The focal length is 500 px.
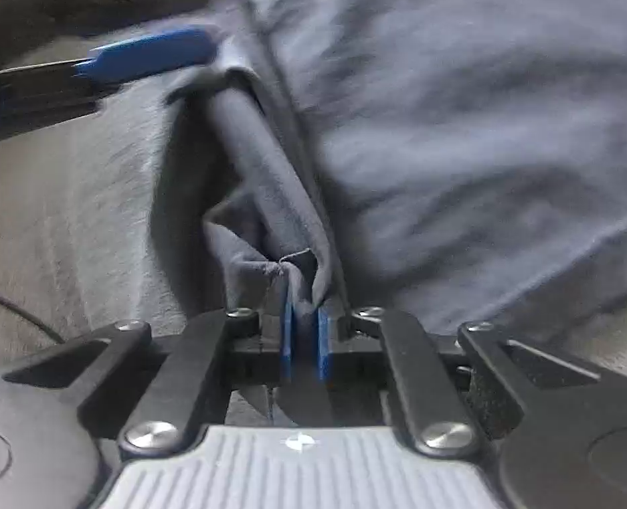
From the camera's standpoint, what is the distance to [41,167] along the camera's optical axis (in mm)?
365

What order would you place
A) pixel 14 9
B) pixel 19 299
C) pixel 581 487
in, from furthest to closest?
pixel 19 299 → pixel 14 9 → pixel 581 487

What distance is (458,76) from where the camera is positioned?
180 millimetres

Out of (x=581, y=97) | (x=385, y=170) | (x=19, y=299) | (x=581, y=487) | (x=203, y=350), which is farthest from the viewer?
(x=19, y=299)

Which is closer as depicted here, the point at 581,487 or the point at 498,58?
the point at 581,487

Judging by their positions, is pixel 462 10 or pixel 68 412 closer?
pixel 68 412

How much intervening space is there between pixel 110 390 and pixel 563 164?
0.506 feet

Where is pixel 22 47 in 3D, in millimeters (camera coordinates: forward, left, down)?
(138, 99, -67)

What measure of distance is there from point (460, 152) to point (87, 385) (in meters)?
0.150

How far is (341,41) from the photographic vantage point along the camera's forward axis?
0.673 feet

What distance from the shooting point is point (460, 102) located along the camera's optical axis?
18.1 cm

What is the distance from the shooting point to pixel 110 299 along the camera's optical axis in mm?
292

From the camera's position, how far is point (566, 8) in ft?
0.526

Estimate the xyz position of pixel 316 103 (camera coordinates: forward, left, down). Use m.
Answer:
(0.209, -0.002, -0.065)

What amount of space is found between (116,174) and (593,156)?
27.0cm

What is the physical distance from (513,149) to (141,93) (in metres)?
0.235

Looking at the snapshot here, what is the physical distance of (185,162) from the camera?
211mm

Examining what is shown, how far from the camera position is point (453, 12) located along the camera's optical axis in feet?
0.594

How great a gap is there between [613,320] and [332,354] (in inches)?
4.31

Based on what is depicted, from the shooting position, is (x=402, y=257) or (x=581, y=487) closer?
(x=581, y=487)

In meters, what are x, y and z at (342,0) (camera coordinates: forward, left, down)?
(0.206, -0.013, -0.114)

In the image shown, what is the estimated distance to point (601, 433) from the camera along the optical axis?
0.061 meters

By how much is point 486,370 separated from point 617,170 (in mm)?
114
